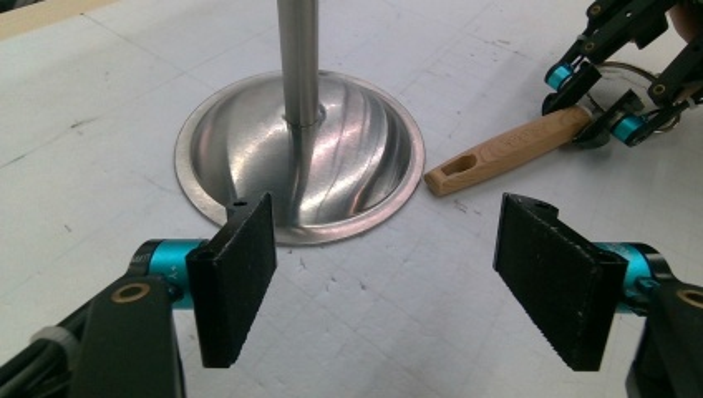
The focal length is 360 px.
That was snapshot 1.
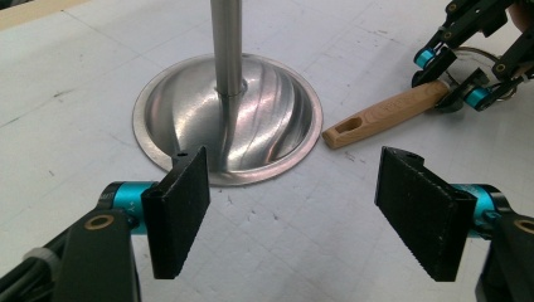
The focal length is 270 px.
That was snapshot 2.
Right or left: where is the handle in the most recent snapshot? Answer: Right.
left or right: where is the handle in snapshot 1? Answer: Right.
